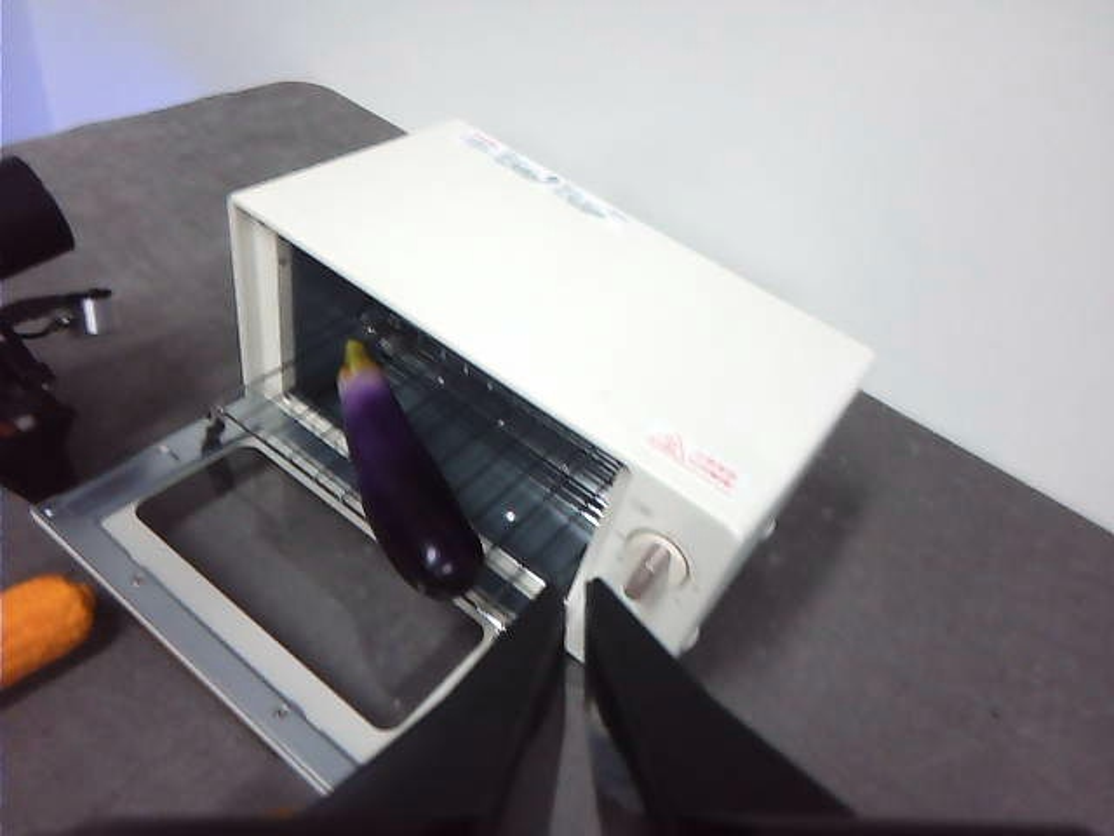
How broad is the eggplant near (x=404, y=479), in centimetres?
4.5 centimetres
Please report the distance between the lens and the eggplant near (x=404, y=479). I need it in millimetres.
452 millimetres
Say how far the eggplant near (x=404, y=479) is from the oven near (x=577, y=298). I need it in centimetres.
14.7 centimetres
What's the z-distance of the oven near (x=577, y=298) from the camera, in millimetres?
469 millimetres
